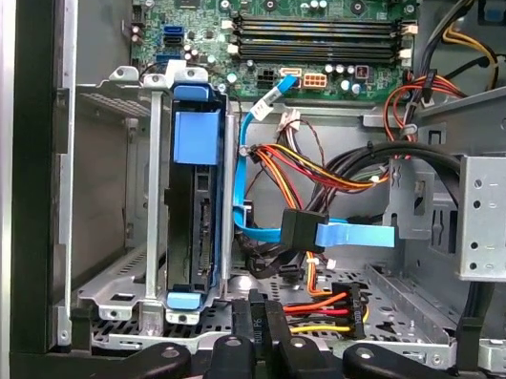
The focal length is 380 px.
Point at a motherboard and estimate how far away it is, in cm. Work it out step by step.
Location: (257, 10)
Edges: (133, 14), (415, 21)
Apparent span = sqrt((415 - 133)**2 + (21 - 14)**2) = 282 px
Real span ~ 23.7 cm
Depth = focal length * real span / apparent span = 380 * 23.7 / 282 = 31.9 cm
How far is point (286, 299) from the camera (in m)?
0.258
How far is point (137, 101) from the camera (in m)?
0.248
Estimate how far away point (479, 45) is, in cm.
26.8
